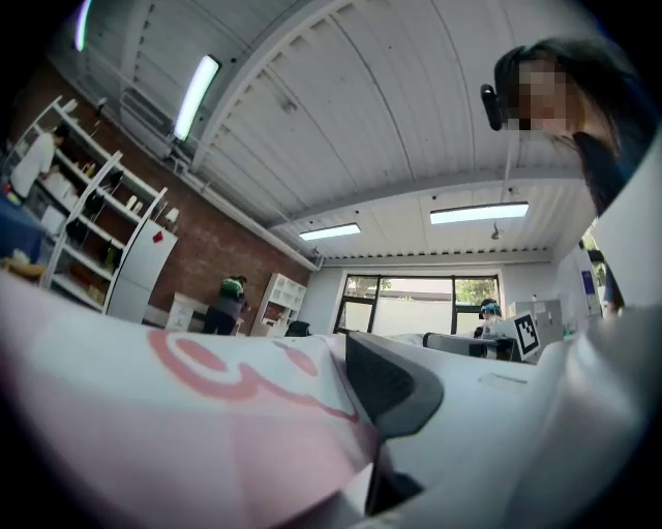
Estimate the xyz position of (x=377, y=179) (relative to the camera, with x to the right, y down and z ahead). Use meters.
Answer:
(0.557, -1.044, 1.794)

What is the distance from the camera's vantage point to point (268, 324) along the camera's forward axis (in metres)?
3.191

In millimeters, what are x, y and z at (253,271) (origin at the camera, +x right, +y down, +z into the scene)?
(-1758, 210, 3259)

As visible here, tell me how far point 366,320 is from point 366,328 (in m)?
0.173

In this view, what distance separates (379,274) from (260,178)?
330.9 cm

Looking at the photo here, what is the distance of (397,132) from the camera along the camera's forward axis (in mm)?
1210

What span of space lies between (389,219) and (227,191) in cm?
315.1

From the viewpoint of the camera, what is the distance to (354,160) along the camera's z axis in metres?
1.635

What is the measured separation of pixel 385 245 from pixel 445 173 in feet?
6.108

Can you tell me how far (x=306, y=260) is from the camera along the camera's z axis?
4.088m

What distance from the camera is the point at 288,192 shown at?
239.5cm

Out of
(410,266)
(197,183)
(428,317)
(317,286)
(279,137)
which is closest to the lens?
(279,137)

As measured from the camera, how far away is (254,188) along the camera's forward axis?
245.4 cm

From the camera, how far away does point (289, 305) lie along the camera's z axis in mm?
3737

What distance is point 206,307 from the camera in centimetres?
213.0

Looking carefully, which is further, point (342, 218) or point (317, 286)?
point (317, 286)

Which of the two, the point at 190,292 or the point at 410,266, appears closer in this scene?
the point at 190,292
